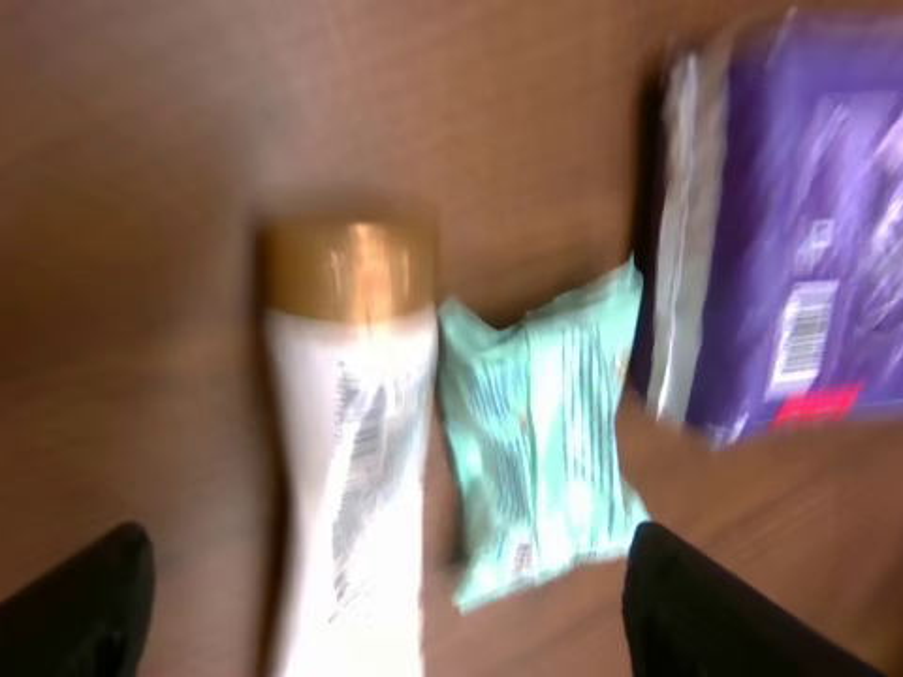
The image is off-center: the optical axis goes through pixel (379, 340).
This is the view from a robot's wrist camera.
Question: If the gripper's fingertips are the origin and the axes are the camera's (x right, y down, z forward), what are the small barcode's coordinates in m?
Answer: (0.133, -0.044, 0.090)

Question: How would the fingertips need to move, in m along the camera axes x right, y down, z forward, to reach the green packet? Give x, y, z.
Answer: (0.048, -0.023, 0.095)

